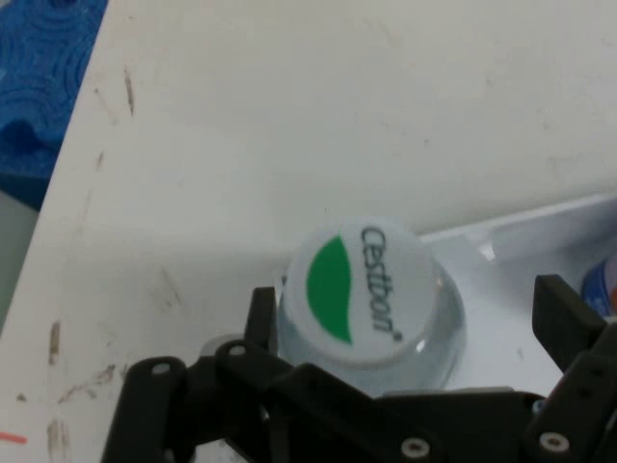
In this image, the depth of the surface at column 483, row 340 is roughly 29.5 cm.
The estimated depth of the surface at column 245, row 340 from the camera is 13.9 cm.
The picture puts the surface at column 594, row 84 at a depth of 33.5 cm.
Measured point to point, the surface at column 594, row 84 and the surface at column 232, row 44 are 21.6 cm apart.
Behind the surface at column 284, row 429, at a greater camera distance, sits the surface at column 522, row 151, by 21.4 cm.
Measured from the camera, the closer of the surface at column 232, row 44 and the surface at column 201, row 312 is the surface at column 201, row 312.
